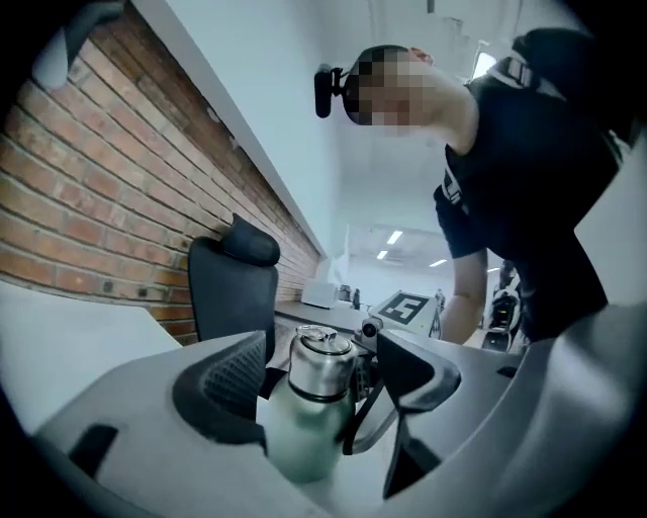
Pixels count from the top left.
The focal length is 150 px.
Along the viewing direction, how far away is the spot at (195, 248)? A rough figure will do.
=> about 39cm
dist the spot at (197, 222) to the spot at (195, 191)? A rough figure will do.
=> about 10cm
Hey, which is nearer the camera, the spot at (195, 169) or the spot at (205, 226)?
=> the spot at (195, 169)
From where this photo was taken, how far away is the spot at (200, 170)? A rough figure will do.
=> about 38cm
How far would I have to move to get from the spot at (195, 248) to the spot at (205, 226) in a straight line? A rough figure will do.
=> about 11cm
the spot at (183, 243) further than 70cm from cam
=> no
